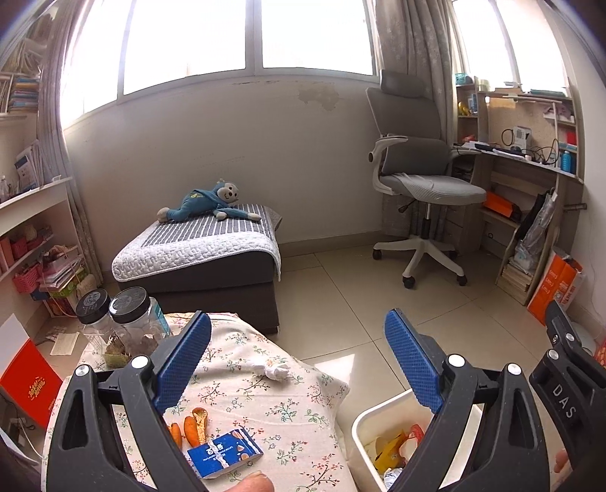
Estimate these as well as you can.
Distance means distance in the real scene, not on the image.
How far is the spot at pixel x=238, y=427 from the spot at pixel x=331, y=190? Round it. 124cm.
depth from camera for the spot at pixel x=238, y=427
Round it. 29cm.
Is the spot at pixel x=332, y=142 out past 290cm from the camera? No.
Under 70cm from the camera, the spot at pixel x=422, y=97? No.
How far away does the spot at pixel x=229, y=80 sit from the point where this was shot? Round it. 93cm.
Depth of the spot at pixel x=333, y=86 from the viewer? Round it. 106cm.
